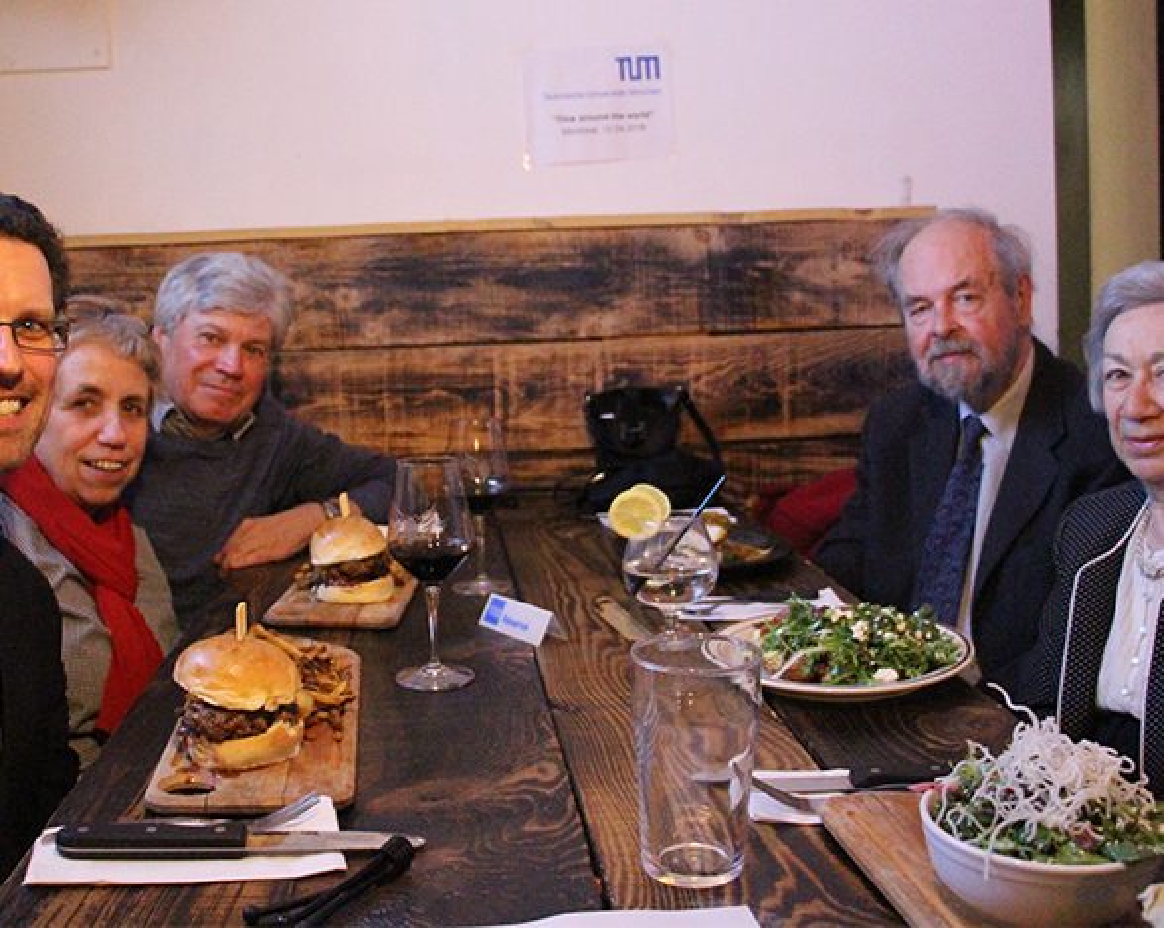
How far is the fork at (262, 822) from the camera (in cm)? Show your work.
Edges: (172, 824), (324, 797)
Real span ≈ 14.4 cm
Span in pixels = √((324 - 172)² + (824 - 797)²) = 154 px
Focal length ≈ 1270 px
Depth = focal length · real span / span in pixels = 1270 · 14.4 / 154 = 118.8 cm
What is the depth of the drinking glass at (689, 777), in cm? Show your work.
Edges: (697, 634), (697, 889)
Real span ≈ 21.8 cm
Span in pixels = 889 - 634 = 255 px
Depth = focal length · real span / span in pixels = 1270 · 21.8 / 255 = 108.6 cm
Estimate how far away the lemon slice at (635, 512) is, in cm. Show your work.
Edges: (606, 513), (671, 513)
Real span ≈ 9.2 cm
Span in pixels = 671 - 606 = 65 px
Depth = focal length · real span / span in pixels = 1270 · 9.2 / 65 = 179.8 cm
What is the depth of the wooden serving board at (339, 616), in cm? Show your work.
Edges: (267, 610), (408, 605)
Real span ≈ 21.8 cm
Span in pixels = √((408 - 267)² + (610 - 605)²) = 141 px
Depth = focal length · real span / span in pixels = 1270 · 21.8 / 141 = 196.4 cm
